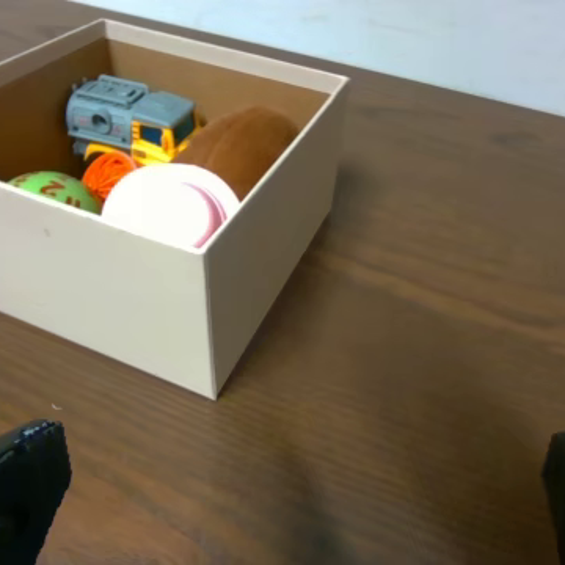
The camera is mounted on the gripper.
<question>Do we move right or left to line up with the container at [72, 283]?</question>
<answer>left</answer>
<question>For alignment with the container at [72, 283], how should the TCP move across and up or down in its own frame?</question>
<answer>0.108 m left; 0.029 m down</answer>
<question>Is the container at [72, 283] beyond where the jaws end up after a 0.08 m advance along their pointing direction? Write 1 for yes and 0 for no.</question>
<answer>1</answer>
